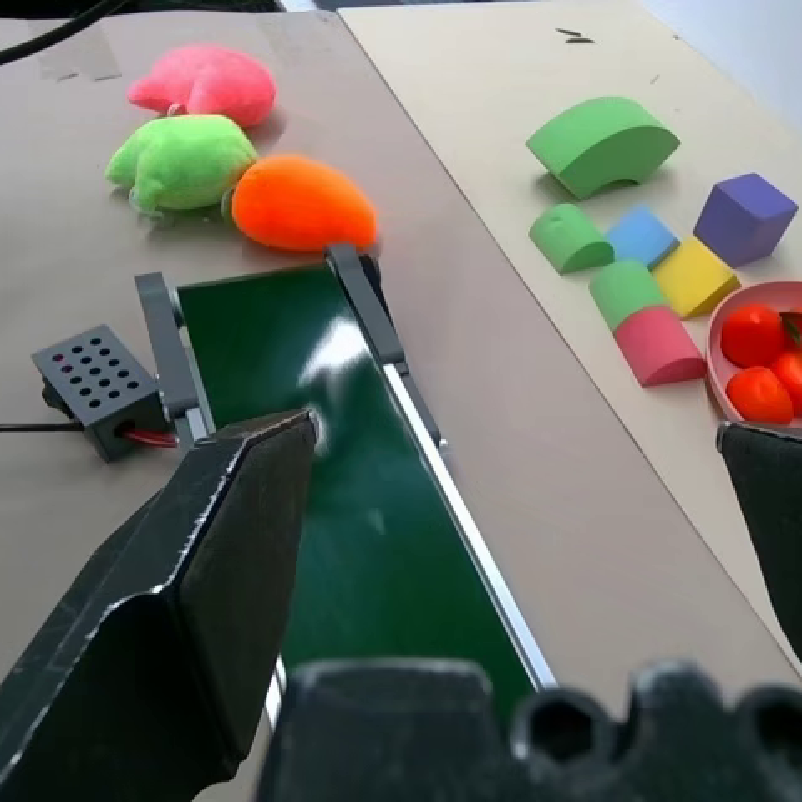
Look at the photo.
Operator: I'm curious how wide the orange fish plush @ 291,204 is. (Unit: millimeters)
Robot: It's about 63 millimeters across.
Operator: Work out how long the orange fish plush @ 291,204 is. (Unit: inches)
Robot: around 3.7 inches
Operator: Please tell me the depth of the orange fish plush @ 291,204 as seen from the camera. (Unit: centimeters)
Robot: Depth: 43.3 centimeters.
